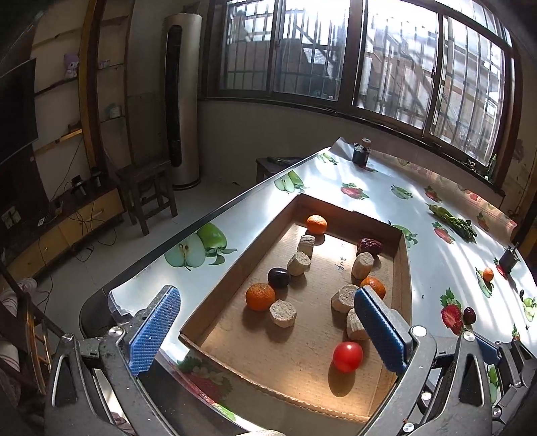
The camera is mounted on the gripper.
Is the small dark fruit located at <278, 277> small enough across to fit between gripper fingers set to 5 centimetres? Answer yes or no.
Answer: yes
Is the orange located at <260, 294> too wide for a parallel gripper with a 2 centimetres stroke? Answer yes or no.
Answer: yes
